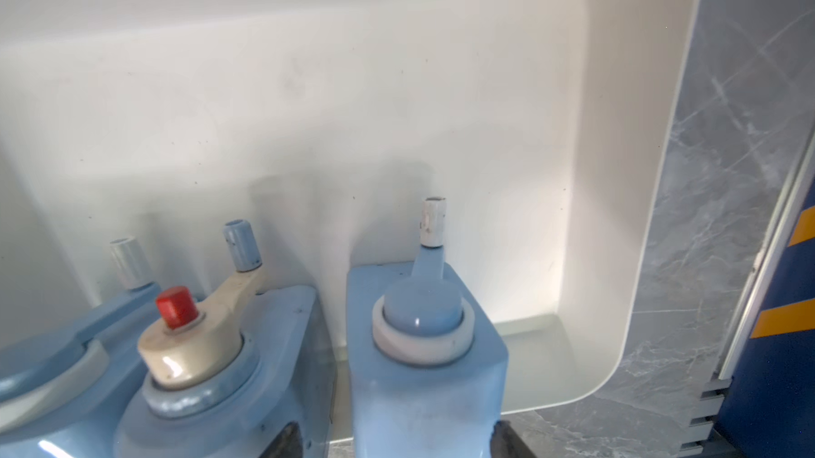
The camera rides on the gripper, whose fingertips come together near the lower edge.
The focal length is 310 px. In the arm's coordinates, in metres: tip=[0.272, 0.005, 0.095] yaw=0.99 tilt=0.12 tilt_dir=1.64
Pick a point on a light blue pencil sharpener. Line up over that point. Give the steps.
Light blue pencil sharpener: pixel (429, 357)
Spot straight below the gripper: (398, 428)
Error right in the picture ≈ 0.009 m
Error up in the picture ≈ 0.023 m
Picture right, in the arm's axes = (cos(yaw), sin(yaw)) = (cos(0.99), sin(0.99)) = (0.549, 0.836)
Picture up, in the arm's axes = (-sin(yaw), cos(yaw)) = (-0.836, 0.549)
Move = error right × picture right + error up × picture up = 0.009 × (0.549, 0.836) + 0.023 × (-0.836, 0.549) = (-0.014, 0.020) m
Goal = tip + move = (0.272, 0.005) + (-0.014, 0.020) = (0.258, 0.025) m
Length of the move = √((-0.014)² + 0.020²) = 0.024 m
Lined up already (within 0.02 m)? 0.024 ≥ 0.02, so no
